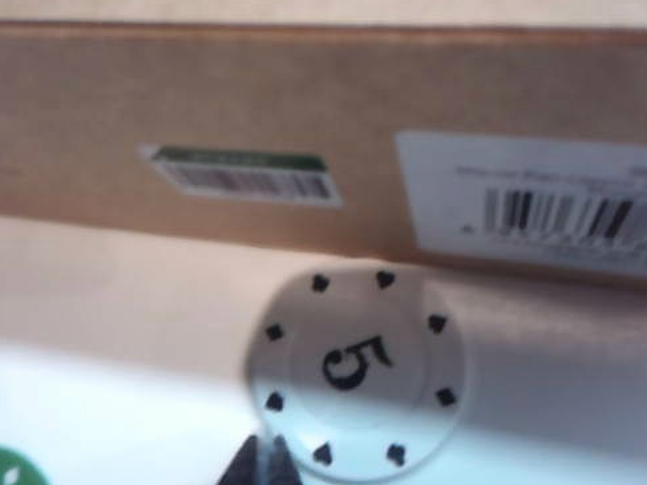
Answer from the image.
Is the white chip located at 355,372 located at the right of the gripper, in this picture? yep
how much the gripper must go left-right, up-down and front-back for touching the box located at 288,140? 0.5 cm to the right, 5.0 cm up, 0.5 cm forward
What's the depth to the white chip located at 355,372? 10.7 cm
